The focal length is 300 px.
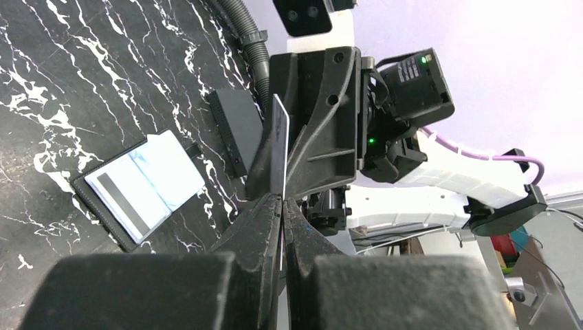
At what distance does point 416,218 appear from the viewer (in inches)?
19.05

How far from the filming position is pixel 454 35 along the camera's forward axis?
58.3cm

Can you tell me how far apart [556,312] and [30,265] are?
96.3 centimetres

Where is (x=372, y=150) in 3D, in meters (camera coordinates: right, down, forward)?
(0.095, -0.019, 0.325)

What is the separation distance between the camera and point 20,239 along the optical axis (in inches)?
10.56

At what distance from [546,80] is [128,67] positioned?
75.0cm

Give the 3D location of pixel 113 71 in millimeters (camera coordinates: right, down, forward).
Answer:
(-231, -128, 393)

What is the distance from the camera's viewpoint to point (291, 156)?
189 millimetres

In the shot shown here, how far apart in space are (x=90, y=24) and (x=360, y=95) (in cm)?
37.6

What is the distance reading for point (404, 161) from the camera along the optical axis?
0.34 meters

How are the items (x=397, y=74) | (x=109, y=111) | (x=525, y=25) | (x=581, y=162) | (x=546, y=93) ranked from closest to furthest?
1. (x=397, y=74)
2. (x=109, y=111)
3. (x=525, y=25)
4. (x=546, y=93)
5. (x=581, y=162)

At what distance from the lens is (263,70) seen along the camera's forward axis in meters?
0.65

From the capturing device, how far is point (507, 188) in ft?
1.28

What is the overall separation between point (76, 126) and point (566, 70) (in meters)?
0.82

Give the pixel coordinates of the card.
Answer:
(278, 148)

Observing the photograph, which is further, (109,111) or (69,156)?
(109,111)

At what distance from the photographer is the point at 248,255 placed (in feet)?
0.25

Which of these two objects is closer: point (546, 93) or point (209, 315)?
point (209, 315)
